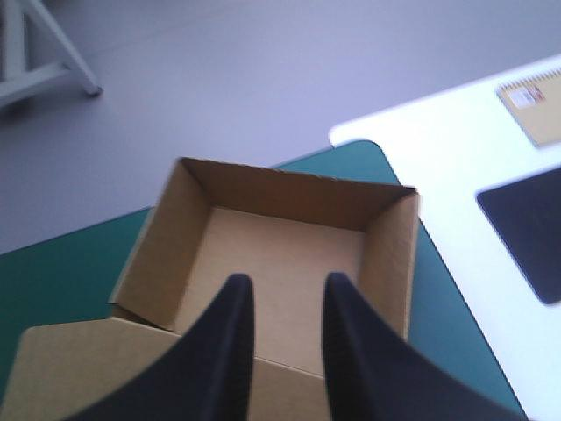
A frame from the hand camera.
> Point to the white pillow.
I can't see the white pillow here.
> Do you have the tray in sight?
Yep.
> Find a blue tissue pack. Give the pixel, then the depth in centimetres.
I can't see the blue tissue pack here.
